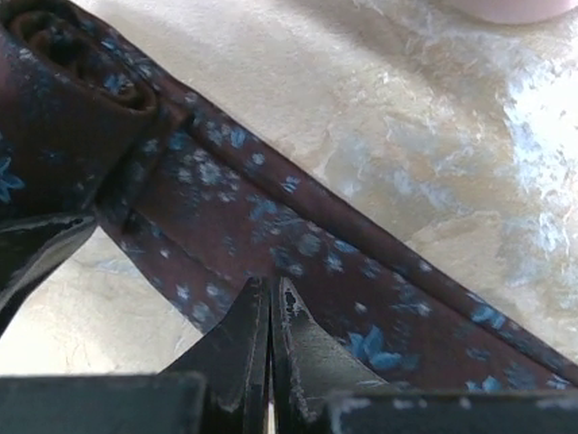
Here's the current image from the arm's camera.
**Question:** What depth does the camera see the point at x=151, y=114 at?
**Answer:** 160 mm

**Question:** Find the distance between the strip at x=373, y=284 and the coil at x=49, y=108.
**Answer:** 99 mm

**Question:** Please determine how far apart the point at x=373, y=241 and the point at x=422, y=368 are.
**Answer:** 38 mm

